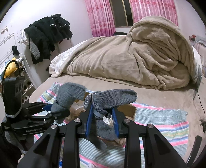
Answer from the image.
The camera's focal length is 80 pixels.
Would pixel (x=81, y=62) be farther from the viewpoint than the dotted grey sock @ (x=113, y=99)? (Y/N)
Y
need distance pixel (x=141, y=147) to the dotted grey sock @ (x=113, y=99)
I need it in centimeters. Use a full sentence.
Pixel (x=141, y=147) and the dotted grey sock @ (x=113, y=99) are 19.3 cm apart.
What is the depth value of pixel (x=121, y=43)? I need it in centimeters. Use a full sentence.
Along the camera's viewing axis, pixel (x=121, y=43) is 54.7 cm out.
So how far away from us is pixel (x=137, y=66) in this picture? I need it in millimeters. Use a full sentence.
Pixel (x=137, y=66) appears at a camera distance of 382 mm.
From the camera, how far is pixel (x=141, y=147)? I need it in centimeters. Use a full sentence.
Pixel (x=141, y=147) appears at a camera distance of 15.6 cm.
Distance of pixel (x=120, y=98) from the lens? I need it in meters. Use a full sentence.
Pixel (x=120, y=98) lies at roughly 0.116 m from the camera.
